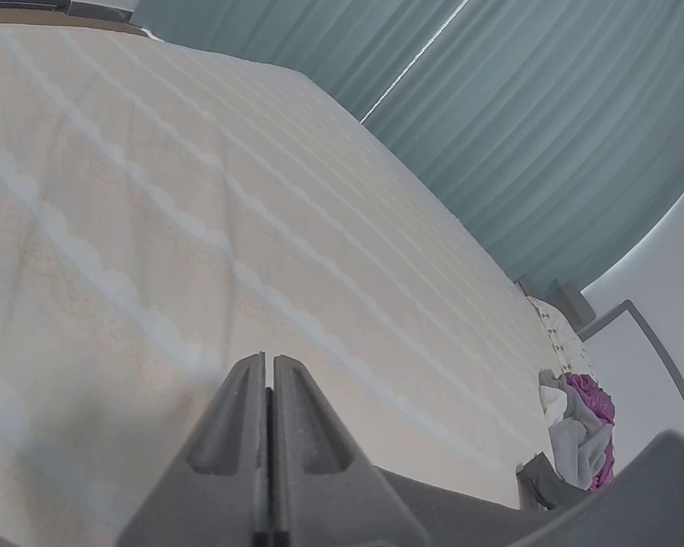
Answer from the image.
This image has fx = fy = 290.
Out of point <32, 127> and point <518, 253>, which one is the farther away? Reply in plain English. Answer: It's point <518, 253>.
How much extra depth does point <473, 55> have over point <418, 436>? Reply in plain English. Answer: Looks like 0.874 m.
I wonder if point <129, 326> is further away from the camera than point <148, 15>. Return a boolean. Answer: False
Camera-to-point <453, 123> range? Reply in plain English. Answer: That's 1.292 m.
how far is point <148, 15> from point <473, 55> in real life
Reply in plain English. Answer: My estimate is 2.002 m.
